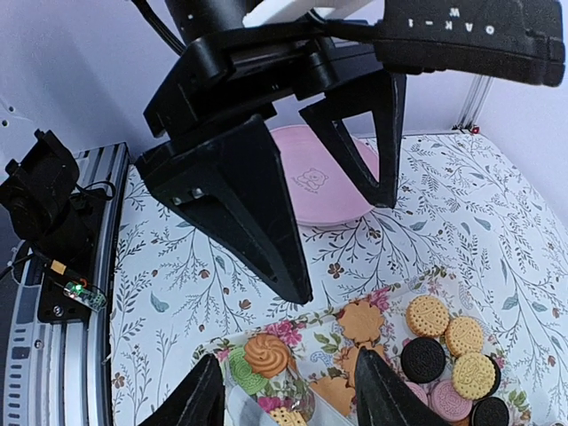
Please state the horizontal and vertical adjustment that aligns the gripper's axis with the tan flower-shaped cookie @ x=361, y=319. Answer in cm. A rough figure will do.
right 7, then down 12
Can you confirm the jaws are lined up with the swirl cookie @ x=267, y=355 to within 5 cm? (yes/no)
no
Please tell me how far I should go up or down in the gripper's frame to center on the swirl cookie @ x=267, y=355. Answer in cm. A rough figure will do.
down 12
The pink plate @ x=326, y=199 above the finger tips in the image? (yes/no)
yes
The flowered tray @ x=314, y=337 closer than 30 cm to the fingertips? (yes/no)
yes
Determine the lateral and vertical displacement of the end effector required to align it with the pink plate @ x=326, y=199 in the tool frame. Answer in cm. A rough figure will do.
right 5, then down 6
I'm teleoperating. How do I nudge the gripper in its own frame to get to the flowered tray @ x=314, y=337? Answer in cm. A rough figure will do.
right 3, then down 14, then forward 13
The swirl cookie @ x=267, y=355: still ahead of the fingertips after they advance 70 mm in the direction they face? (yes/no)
yes
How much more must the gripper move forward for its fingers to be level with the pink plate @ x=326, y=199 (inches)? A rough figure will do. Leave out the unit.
12
